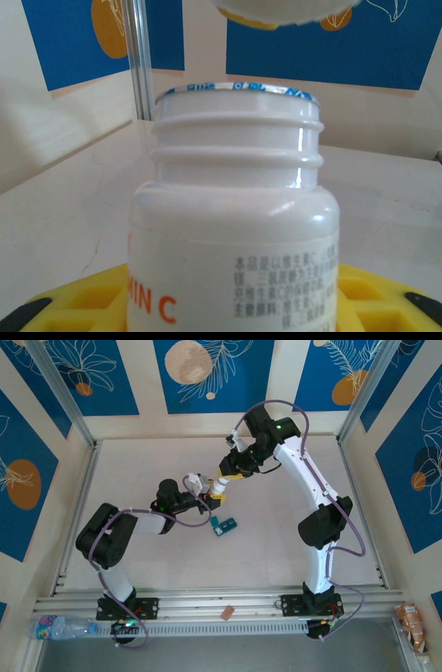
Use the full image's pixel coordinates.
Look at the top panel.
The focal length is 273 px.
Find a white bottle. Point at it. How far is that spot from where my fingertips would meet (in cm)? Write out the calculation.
Where the fingertips would meet: at (225, 266), depth ≈ 9.4 cm
White bottle: at (235, 236), depth ≈ 4.5 cm
Ahead = object depth - fingertip depth = 4.5 - 9.4 = -4.9 cm
Right of the fingertips ≈ 0.1 cm
Down from the fingertips ≈ -2.3 cm
Distance = sqrt(ahead^2 + right^2 + down^2) = sqrt((-4.9)^2 + 0.1^2 + (-2.3)^2) = 5.4 cm
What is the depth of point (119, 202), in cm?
41.1
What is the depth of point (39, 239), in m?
0.34
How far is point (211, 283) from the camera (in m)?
0.04
